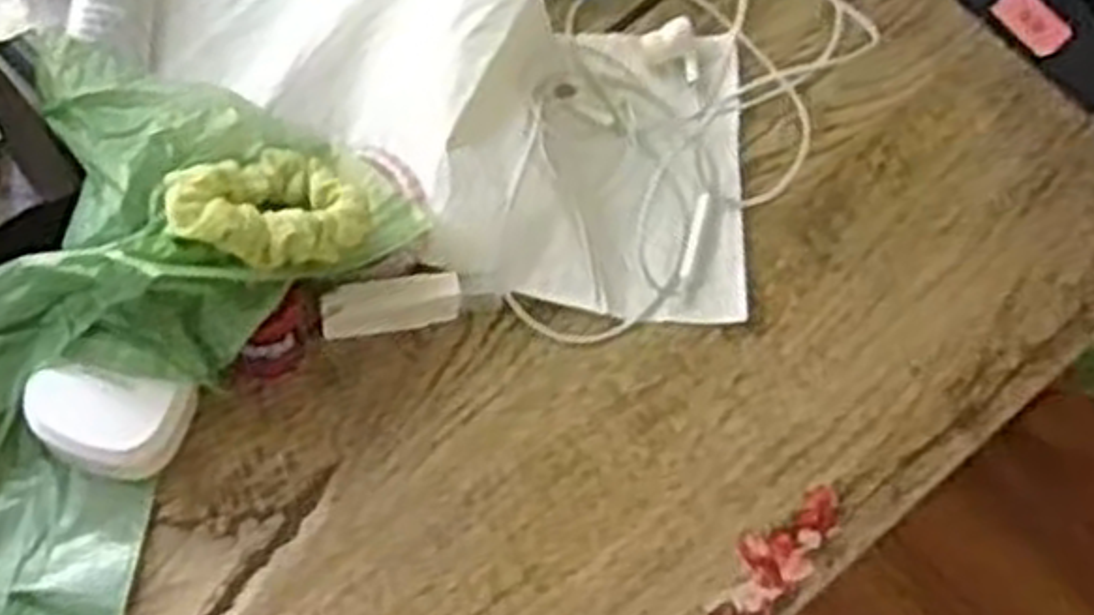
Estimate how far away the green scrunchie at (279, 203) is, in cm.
45.0
